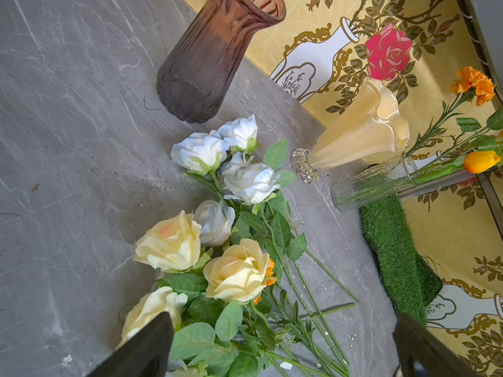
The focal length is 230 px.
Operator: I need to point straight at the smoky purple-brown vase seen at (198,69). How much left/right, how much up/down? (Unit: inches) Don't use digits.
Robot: left: five inches; up: four inches
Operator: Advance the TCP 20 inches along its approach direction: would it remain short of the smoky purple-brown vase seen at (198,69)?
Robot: no
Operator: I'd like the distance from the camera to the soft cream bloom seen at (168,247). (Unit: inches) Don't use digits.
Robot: nine inches
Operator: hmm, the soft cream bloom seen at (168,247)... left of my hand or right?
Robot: left
